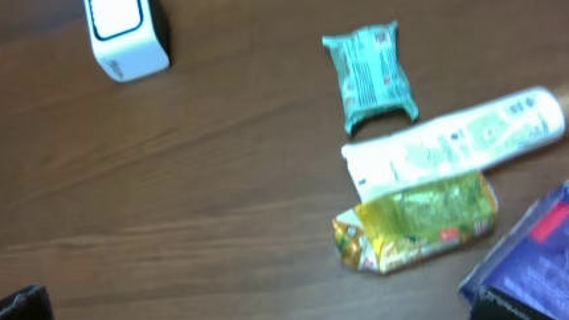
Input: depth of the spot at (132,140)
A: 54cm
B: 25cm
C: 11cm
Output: A
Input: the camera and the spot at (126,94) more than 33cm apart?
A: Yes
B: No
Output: A
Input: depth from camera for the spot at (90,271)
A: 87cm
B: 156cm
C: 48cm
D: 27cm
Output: C
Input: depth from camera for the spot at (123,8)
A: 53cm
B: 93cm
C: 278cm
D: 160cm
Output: A
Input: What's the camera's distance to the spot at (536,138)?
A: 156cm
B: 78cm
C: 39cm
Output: C
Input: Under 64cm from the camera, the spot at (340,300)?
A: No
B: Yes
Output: B
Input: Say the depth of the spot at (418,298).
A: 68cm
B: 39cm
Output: B
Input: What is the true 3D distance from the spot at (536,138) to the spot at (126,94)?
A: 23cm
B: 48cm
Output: B
